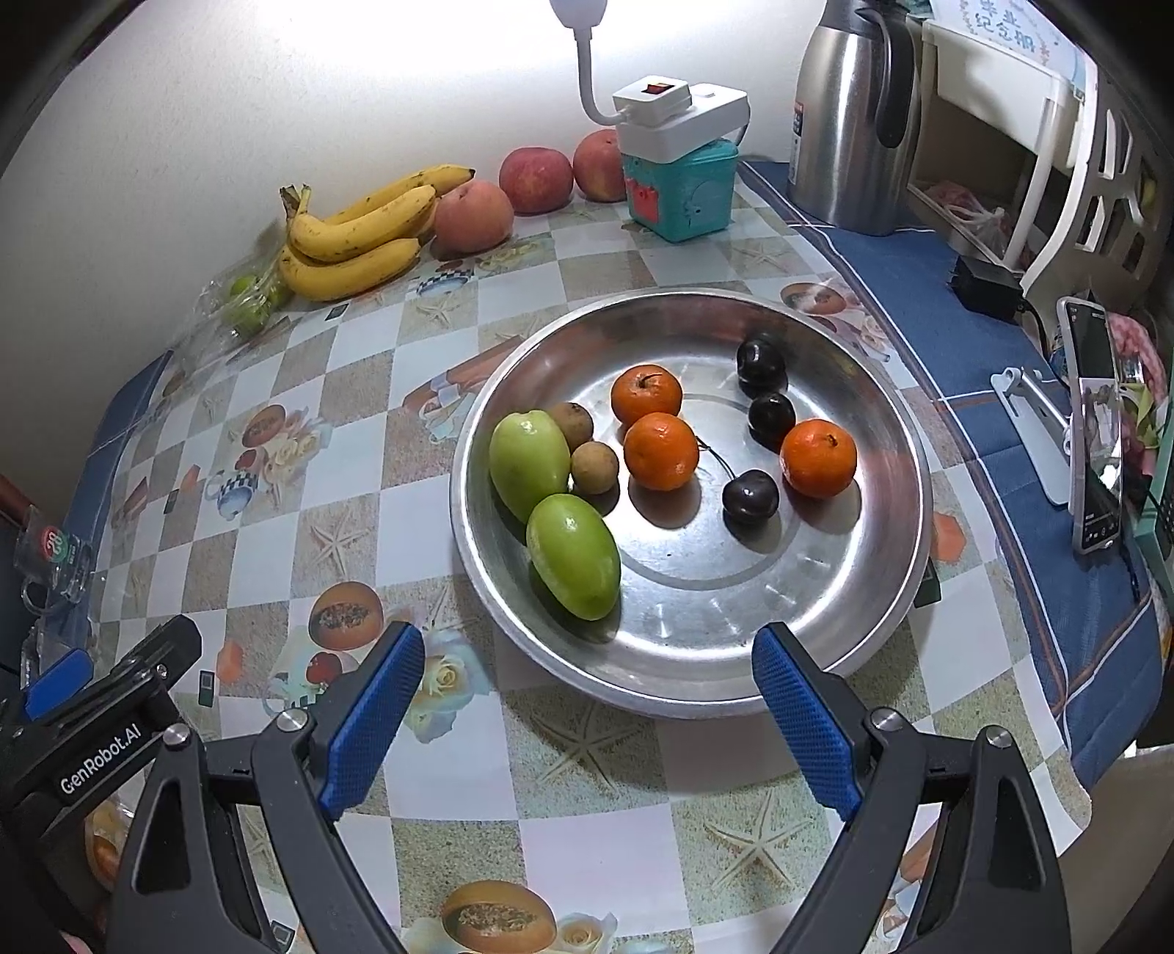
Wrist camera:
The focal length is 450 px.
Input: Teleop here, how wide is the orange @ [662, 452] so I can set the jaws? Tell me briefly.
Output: Best guess: 35 mm.
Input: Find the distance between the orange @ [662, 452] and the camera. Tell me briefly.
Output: Estimated at 201 mm.
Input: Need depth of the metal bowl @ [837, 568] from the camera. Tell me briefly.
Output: That's 193 mm.
